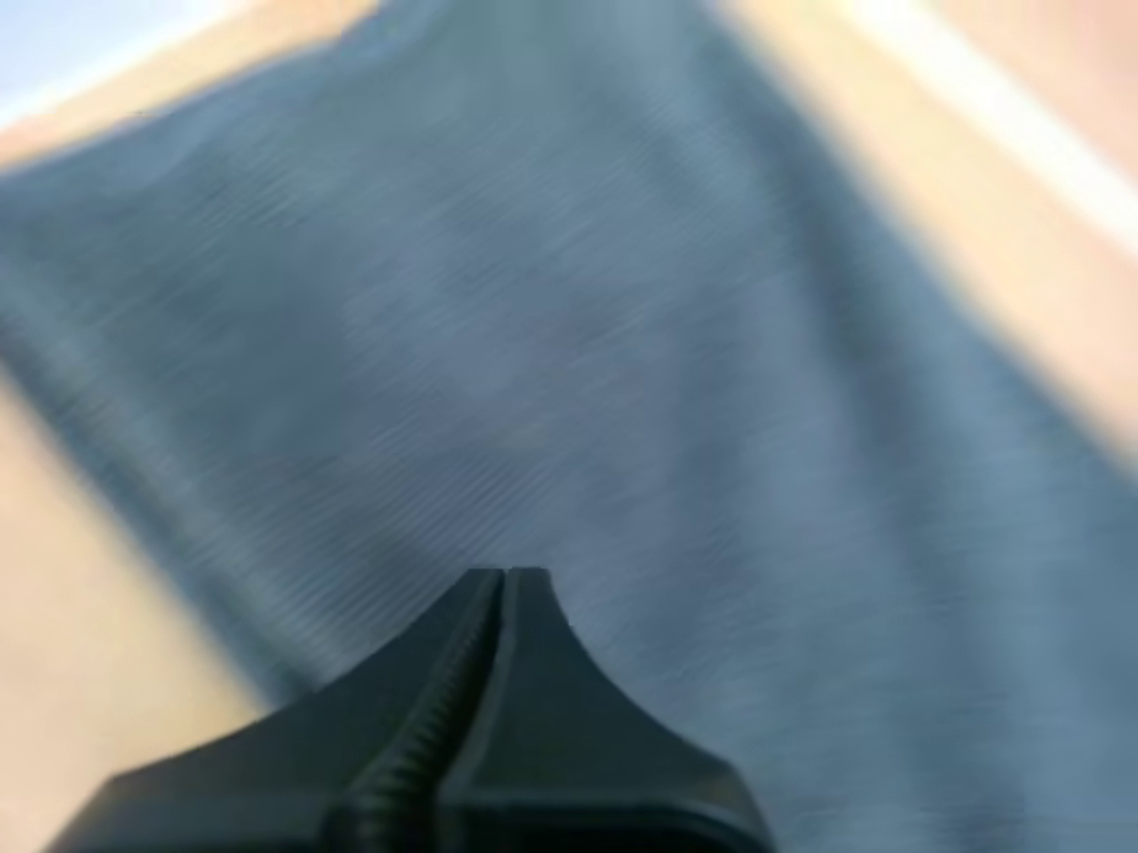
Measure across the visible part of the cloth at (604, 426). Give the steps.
Real span ≈ 26.1 cm
Edges: (56, 426), (1069, 426)
Span in the image = 1069 - 56 = 1013 px
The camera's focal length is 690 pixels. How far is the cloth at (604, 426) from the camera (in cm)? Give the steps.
Distance from the camera = focal length × real span / span in the image = 690 × 26.1 / 1013 = 17.8 cm
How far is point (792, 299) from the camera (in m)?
0.194
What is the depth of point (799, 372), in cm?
18.6
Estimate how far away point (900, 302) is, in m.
0.203
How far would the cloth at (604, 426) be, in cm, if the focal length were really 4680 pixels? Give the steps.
Distance from the camera = focal length × real span / span in the image = 4680 × 26.1 / 1013 = 120.6 cm
